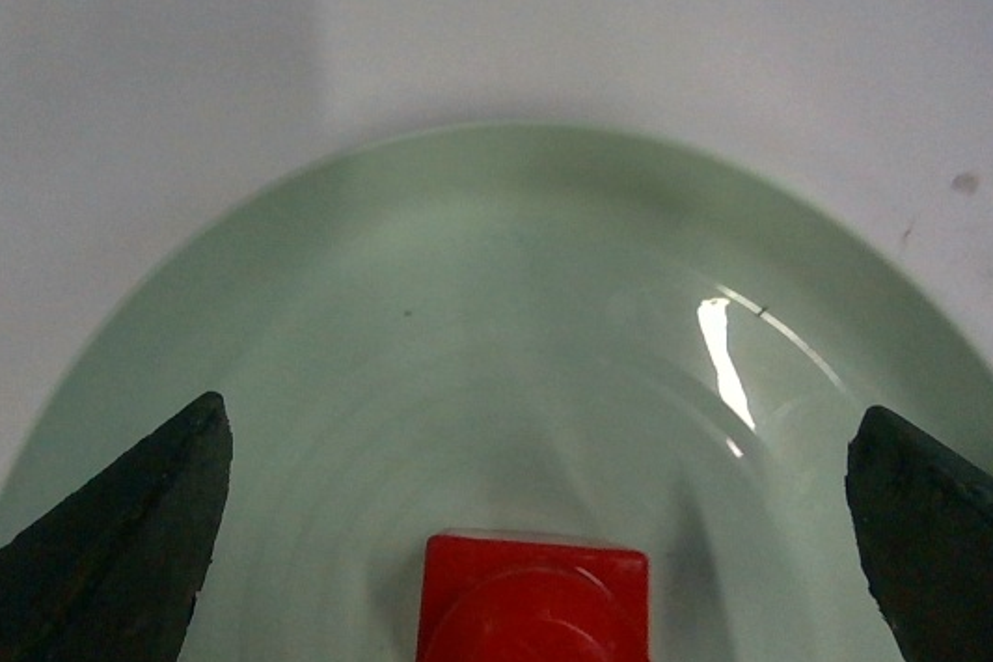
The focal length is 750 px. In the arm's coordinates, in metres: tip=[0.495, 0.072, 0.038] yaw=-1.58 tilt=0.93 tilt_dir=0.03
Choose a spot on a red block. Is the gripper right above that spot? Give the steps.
Red block: at (531, 616)
Going straight down, the gripper lands at: (533, 460)
Error right in the picture ≈ -0.002 m
Error up in the picture ≈ -0.025 m
Picture right, in the arm's axes = (cos(yaw), sin(yaw)) = (cos(-1.58), sin(-1.58)) = (-0.009, -1.000)
Picture up, in the arm's axes = (-sin(yaw), cos(yaw)) = (1.000, -0.009)
Move = error right × picture right + error up × picture up = -0.002 × (-0.009, -1.000) + (-0.025) × (1.000, -0.009) = (-0.025, 0.002) m
Target = tip + move = (0.495, 0.072) + (-0.025, 0.002) = (0.470, 0.074) m
Length of the move = √((-0.025)² + 0.002²) = 0.025 m
Lined up (within 0.02 m)? 0.025 ≥ 0.02, so no
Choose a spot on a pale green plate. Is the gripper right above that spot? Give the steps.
Pale green plate: at (477, 273)
Going straight down, the gripper lands at: (533, 460)
Error right in the picture ≈ -0.011 m
Error up in the picture ≈ 0.036 m
Picture right, in the arm's axes = (cos(yaw), sin(yaw)) = (cos(-1.58), sin(-1.58)) = (-0.009, -1.000)
Picture up, in the arm's axes = (-sin(yaw), cos(yaw)) = (1.000, -0.009)
Move = error right × picture right + error up × picture up = -0.011 × (-0.009, -1.000) + 0.036 × (1.000, -0.009) = (0.036, 0.011) m
Target = tip + move = (0.495, 0.072) + (0.036, 0.011) = (0.531, 0.083) m
Length of the move = √(0.036² + 0.011²) = 0.038 m
Lined up (within 0.02 m)? 0.038 ≥ 0.02, so no
